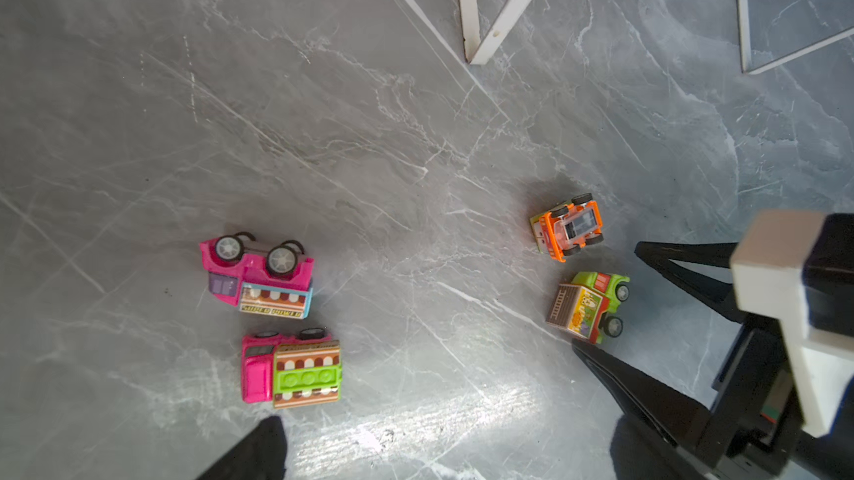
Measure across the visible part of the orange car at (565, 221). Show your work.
Real span ~ 3.0 cm
Edge pixels: (557, 205), (579, 250)
Span in the image = sqrt((579 - 557)**2 + (250 - 205)**2) = 50 px
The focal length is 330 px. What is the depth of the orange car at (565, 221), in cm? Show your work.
Depth = focal length * real span / span in the image = 330 * 3.0 / 50 = 19.8 cm
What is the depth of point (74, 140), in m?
0.153
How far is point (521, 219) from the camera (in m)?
0.231
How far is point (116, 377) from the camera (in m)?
0.158
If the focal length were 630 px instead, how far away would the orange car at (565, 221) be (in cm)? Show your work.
Depth = focal length * real span / span in the image = 630 * 3.0 / 50 = 37.8 cm
